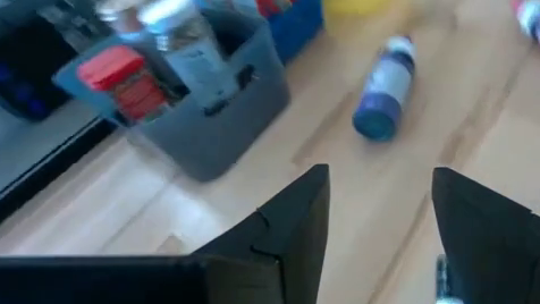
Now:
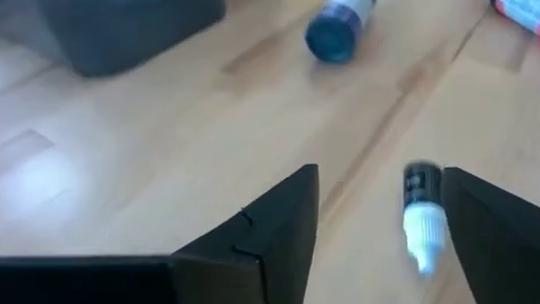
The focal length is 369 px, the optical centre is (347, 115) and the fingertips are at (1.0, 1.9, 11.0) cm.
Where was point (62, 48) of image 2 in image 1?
[181, 167]
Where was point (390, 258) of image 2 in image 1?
out of view
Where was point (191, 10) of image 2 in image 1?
[264, 111]
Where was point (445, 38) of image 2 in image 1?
[487, 88]
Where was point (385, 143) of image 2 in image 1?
[426, 224]
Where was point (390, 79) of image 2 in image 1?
[433, 154]
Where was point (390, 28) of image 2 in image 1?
[434, 90]
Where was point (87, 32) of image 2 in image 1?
[195, 155]
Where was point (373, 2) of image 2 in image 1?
[412, 73]
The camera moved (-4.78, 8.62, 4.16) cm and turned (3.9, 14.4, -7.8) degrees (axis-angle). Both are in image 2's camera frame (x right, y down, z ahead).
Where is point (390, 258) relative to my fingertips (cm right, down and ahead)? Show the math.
In image 1: out of view, so can't triangulate
Estimated depth ≈ 18.0 cm
Right of the camera = (x − centre x) × depth ÷ focal length = (390 − 347) × 18.0 ÷ 369 = 2.1 cm
Down from the camera = (y − centre y) × depth ÷ focal length = (258 − 115) × 18.0 ÷ 369 = 7.0 cm
Offset = (right, down, depth) − fingertips = (2.1, 7.0, 18.0) − (1.0, 1.9, 11.0) = (1.1, 5.1, 7.0) cm
Between the fingers? no
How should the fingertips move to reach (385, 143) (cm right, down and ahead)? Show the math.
In image 1: (426, 224)
Lens distortion: small
Without the rotation = (426, 224) rotated by (-3.9, -14.4, 7.8) degrees = (316, 253)
Shift in y = 253 − 143 = 110 px
Pixels from centre = 253 − 115 = 138 px
Depth = (focal length × move down − pixels from centre × move ahead) ÷ shift = (369 × 8.62 − 138 × 4.16) ÷ 110 = (3180.78 − 574.08) ÷ 110 = 2606.7 ÷ 110 = 23.7 cm
Right of the camera = (x − centre x) × depth ÷ focal length = (385 − 347) × 23.7 ÷ 369 = 2.4 cm
Down from the camera = (y − centre y) × depth ÷ focal length = (143 − 115) × 23.7 ÷ 369 = 1.8 cm
Offset = (right, down, depth) − fingertips = (2.4, 1.8, 23.7) − (1.0, 1.9, 11.0) = (1.4, -0.1, 12.7) cm
Between the fingers? no
